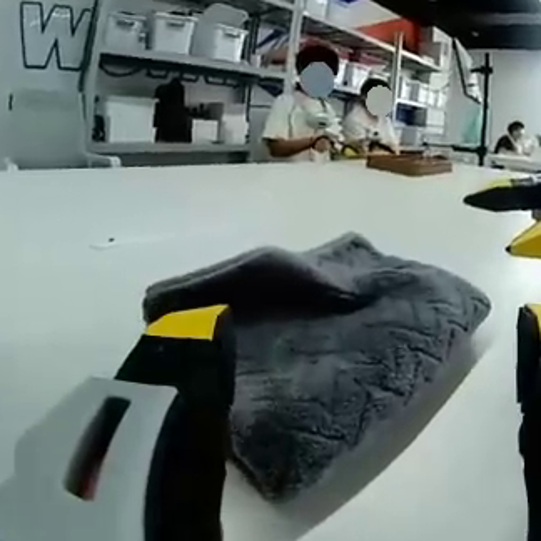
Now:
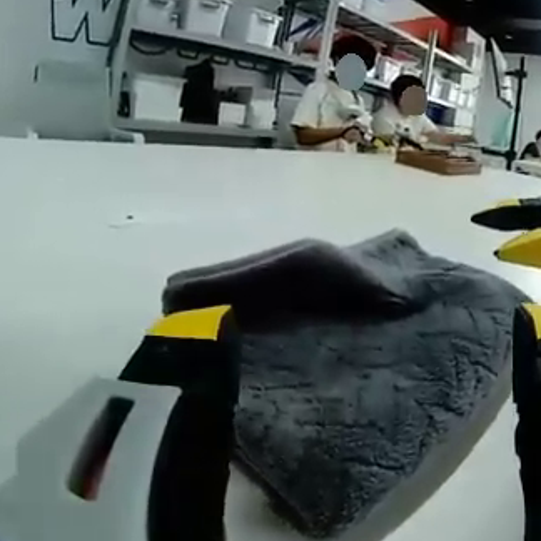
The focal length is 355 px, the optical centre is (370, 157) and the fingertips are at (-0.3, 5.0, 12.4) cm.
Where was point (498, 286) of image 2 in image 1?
[443, 279]
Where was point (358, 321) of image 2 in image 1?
[310, 315]
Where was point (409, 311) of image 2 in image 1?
[358, 305]
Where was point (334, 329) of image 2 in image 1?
[289, 323]
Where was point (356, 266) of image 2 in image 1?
[307, 268]
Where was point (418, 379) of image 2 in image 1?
[358, 363]
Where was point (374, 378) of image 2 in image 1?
[321, 362]
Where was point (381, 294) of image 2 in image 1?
[329, 292]
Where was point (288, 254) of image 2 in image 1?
[245, 262]
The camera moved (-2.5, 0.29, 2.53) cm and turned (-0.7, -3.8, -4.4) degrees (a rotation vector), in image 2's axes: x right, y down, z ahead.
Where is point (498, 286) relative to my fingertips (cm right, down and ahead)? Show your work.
Match in image 1: (443, 279)
Lens distortion: too large to triangulate
Depth by eye ≈ 23.6 cm
Right of the camera ≈ 9.4 cm
Down from the camera ≈ 9.5 cm
Offset = (right, down, depth) − fingertips = (9.4, 9.5, 23.6) − (-0.3, 5.0, 12.4) = (9.7, 4.5, 11.2) cm
Between the fingers? no
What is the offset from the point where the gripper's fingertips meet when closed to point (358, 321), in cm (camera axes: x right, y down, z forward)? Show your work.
Match in image 1: (310, 315)
Lens distortion: too large to triangulate
Depth by eye ≈ 18.7 cm
Right of the camera ≈ -0.7 cm
Down from the camera ≈ 9.4 cm
Offset = (right, down, depth) − fingertips = (-0.7, 9.4, 18.7) − (-0.3, 5.0, 12.4) = (-0.4, 4.4, 6.3) cm
Between the fingers? no
